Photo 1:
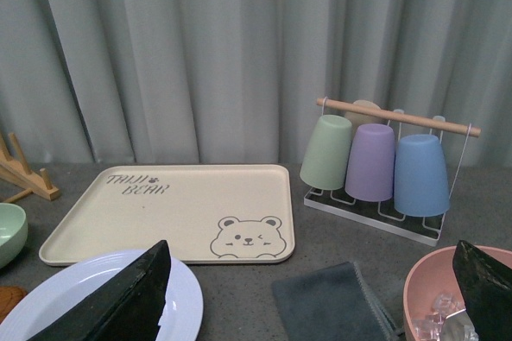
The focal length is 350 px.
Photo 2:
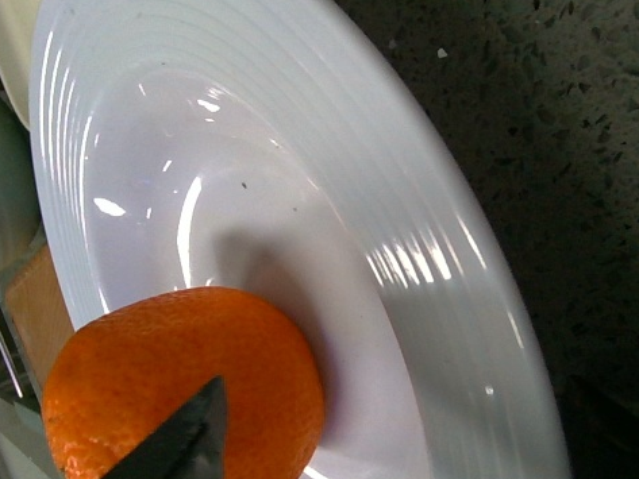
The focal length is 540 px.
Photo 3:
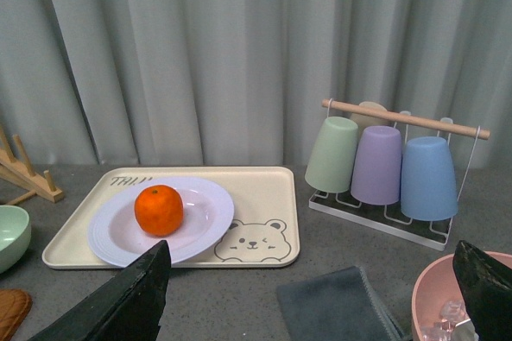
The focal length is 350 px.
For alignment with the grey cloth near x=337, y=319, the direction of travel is right.
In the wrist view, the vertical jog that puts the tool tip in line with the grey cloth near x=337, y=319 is 29.0cm down.
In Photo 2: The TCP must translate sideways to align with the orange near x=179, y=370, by 4.5cm to the left.
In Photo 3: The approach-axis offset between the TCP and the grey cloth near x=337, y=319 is 19.1cm.
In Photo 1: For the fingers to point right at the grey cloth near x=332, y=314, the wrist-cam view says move down.
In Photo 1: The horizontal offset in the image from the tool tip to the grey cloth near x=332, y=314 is 6.0cm to the right.
